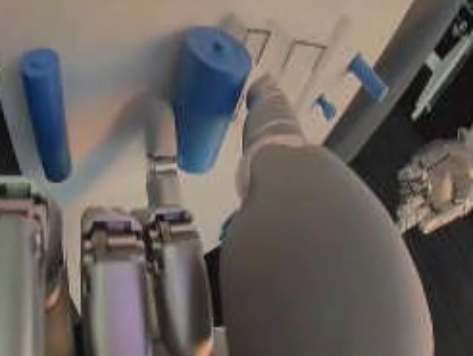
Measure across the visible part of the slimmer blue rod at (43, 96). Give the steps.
True size: about 4.8 cm
Edges: (37, 49), (56, 182)
Apparent size = sqrt((56 - 37)^2 + (182 - 49)^2) = 134 px
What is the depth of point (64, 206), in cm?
14.4
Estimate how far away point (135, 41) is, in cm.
10.6
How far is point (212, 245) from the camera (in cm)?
39.4
